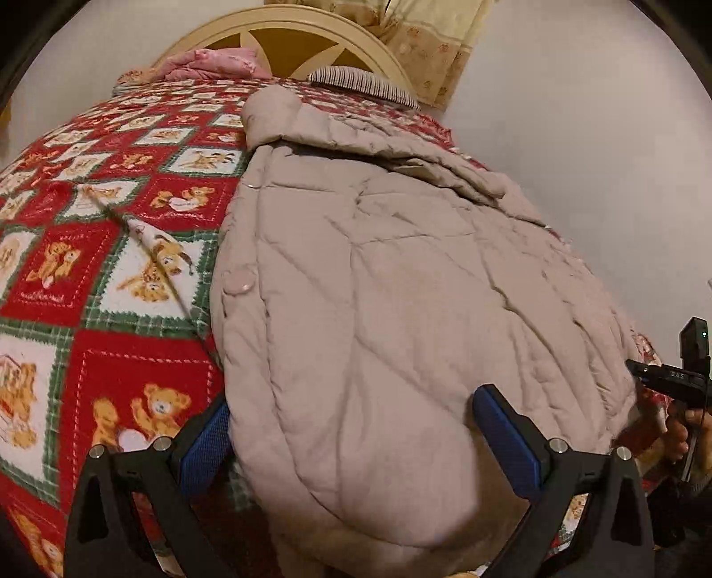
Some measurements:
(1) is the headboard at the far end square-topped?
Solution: No, the headboard has a rounded, arched top.
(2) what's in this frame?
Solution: A beige quilted garment is spread over a bed with a red and white teddy bear-print cover, with two black gripper fingers with blue pads in front and a hand holding a black device at the right edge.
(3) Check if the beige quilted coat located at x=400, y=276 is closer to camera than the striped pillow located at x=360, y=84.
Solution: Yes
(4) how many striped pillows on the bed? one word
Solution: One
